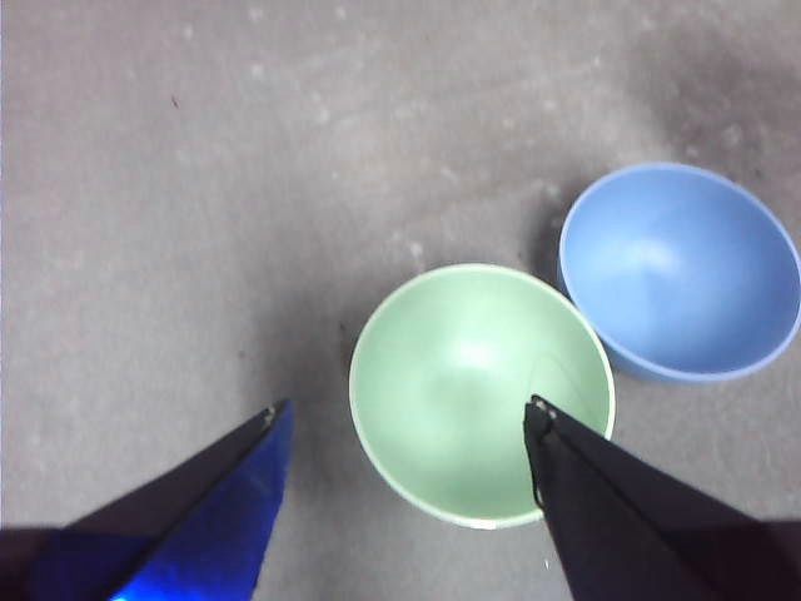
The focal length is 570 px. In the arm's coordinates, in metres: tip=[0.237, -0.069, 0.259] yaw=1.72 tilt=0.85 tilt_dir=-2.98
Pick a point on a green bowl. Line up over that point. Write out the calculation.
Green bowl: pixel (482, 391)
Going straight down, the gripper lands at: (418, 537)
Error right in the image ≈ 0.046 m
Error up in the image ≈ 0.091 m
Image right, in the arm's axes = (cos(yaw), sin(yaw)) = (cos(1.72), sin(1.72)) = (-0.149, 0.989)
Image up, in the arm's axes = (-sin(yaw), cos(yaw)) = (-0.989, -0.149)
Move = error right × image right + error up × image up = 0.046 × (-0.149, 0.989) + 0.091 × (-0.989, -0.149) = (-0.097, 0.032) m
Goal = tip + move = (0.237, -0.069) + (-0.097, 0.032) = (0.140, -0.037) m
Length of the move = √((-0.097)² + 0.032²) = 0.102 m
Lined up to begin with (within 0.02 m)? 0.102 ≥ 0.02, so no
